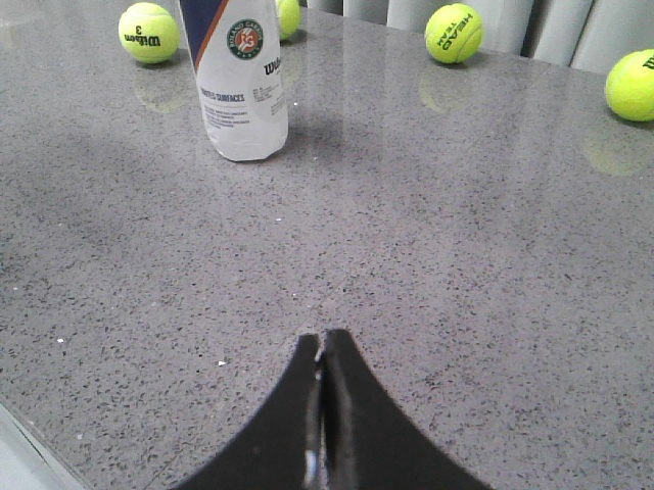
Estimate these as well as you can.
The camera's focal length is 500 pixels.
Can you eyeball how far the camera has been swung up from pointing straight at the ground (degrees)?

Around 47 deg.

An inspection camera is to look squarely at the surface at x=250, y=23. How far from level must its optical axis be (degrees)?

Around 7 deg.

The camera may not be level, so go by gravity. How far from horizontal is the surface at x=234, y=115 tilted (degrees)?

Around 85 deg.

